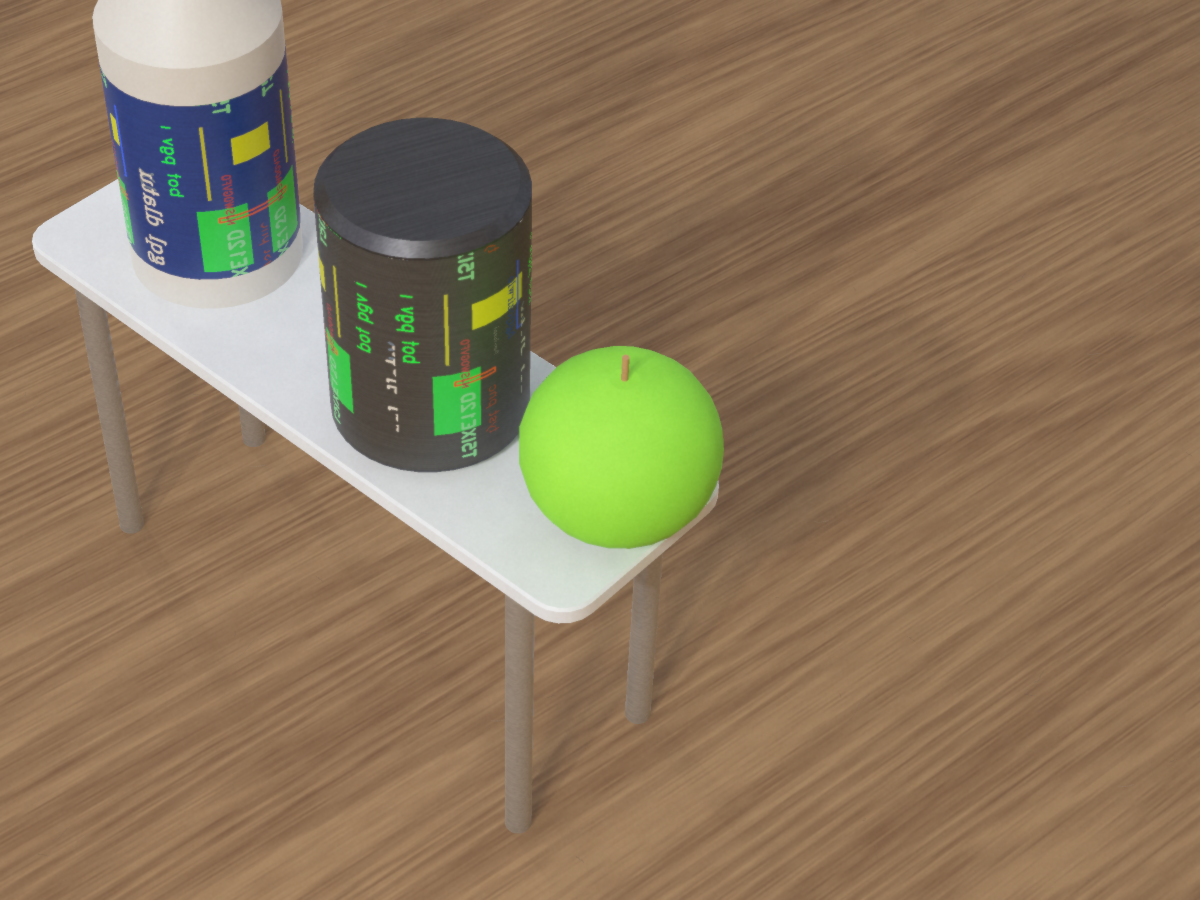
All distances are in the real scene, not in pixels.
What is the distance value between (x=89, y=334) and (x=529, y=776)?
0.836 ft

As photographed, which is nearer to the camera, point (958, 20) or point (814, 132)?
point (814, 132)

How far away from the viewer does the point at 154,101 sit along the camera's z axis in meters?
0.779

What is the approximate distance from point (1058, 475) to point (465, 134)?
0.393m

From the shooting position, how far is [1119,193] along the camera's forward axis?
1167mm

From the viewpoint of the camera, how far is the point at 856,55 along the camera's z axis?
1.247m

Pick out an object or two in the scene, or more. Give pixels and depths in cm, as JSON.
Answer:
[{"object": "can", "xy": [426, 292], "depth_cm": 72.4}]

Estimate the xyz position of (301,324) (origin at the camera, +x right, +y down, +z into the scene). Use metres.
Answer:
(-0.116, -0.049, 0.844)

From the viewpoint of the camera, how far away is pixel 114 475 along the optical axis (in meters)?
0.951

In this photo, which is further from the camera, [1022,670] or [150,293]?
[1022,670]

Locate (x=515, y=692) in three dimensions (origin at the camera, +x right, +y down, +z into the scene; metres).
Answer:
(-0.031, 0.090, 0.807)

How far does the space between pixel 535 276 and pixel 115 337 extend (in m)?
0.211

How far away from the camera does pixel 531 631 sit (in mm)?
784

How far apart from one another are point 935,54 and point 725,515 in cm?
38.6

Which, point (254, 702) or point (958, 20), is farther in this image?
point (958, 20)

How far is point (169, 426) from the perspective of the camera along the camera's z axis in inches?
40.33

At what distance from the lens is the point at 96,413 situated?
3.375 feet

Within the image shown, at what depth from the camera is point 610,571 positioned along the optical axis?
29.98 inches
